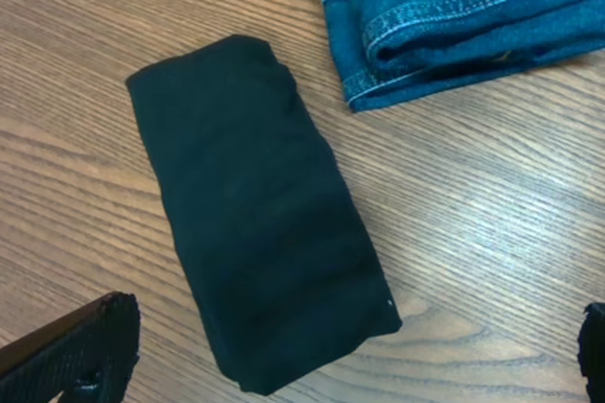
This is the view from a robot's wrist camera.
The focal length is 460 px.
Query: distance gripper fingertips→the black cloth at (276, 253) in mm?
Result: 151 millimetres.
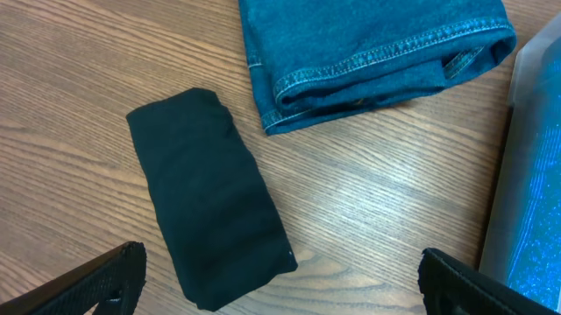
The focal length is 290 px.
Query: distance gripper fingertips→the blue cloth at (349, 56) in mm?
Result: 178 millimetres.
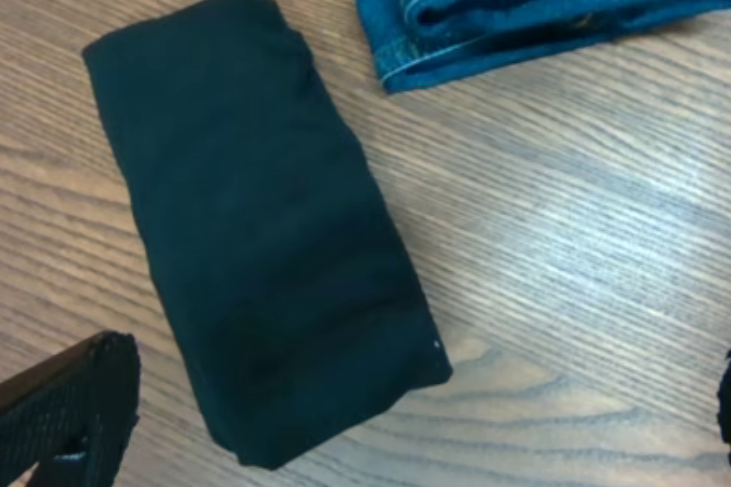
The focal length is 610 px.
Query: distance gripper fingertips→the black cloth at (278, 258) in mm?
Result: 156 millimetres.
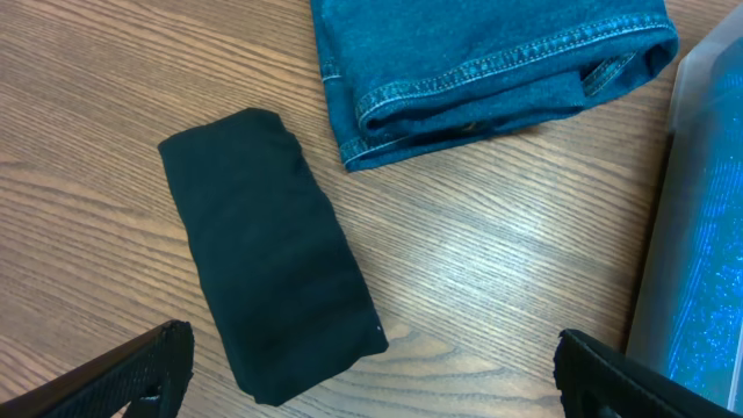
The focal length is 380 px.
Query: distance gripper fingertips→the blue cloth at (449, 71) in mm?
Result: 174 millimetres.
